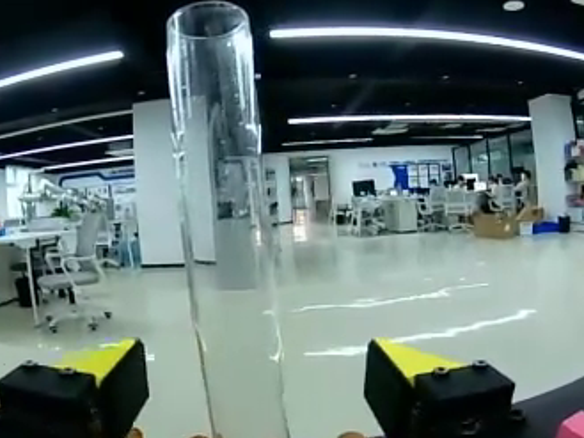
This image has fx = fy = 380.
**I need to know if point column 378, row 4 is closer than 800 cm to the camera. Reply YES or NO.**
YES

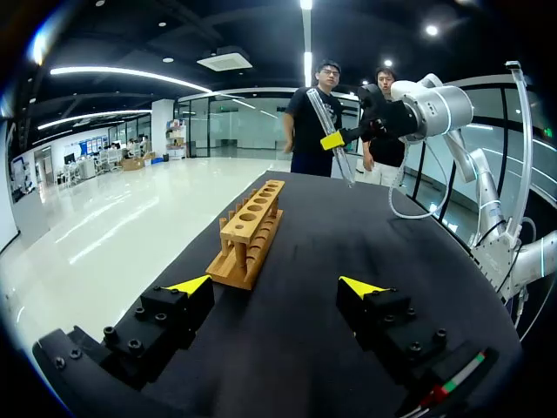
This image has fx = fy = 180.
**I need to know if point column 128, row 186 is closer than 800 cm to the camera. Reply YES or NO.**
YES

